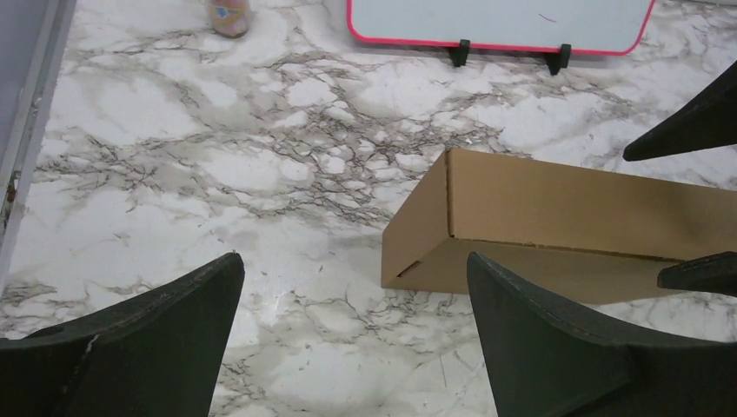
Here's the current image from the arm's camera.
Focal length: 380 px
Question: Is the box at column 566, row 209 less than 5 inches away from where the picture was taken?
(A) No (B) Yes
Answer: (A)

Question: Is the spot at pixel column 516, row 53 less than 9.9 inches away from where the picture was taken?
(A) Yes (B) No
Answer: (B)

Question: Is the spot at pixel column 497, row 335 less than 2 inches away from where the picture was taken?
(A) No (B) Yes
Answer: (A)

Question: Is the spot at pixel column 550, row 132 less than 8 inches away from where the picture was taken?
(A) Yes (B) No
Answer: (B)

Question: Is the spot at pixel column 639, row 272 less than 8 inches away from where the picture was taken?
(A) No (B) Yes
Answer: (A)

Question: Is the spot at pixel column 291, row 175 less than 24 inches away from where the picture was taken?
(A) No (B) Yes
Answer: (B)

